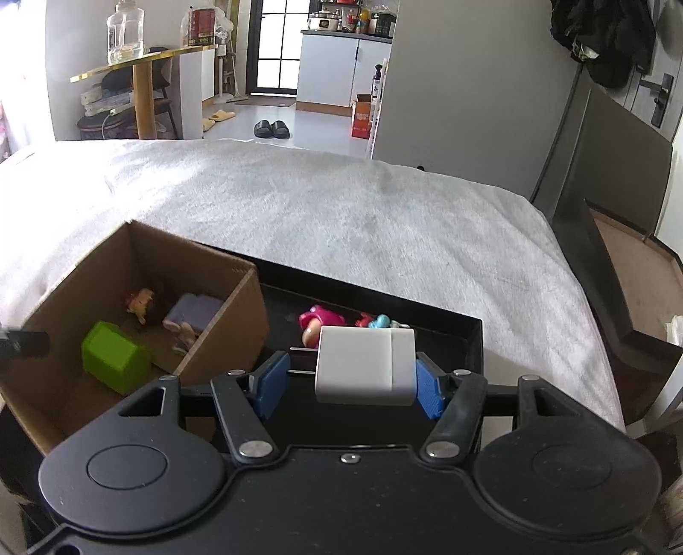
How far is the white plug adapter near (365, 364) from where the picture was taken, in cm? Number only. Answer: 12.6
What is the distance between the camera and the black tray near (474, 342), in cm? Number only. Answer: 30.3
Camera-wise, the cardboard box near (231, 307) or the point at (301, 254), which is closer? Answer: cardboard box near (231, 307)
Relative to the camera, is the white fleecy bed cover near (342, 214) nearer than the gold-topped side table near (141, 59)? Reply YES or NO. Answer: YES
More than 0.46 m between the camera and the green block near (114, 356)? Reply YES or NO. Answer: NO
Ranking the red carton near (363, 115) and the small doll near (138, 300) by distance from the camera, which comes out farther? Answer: red carton
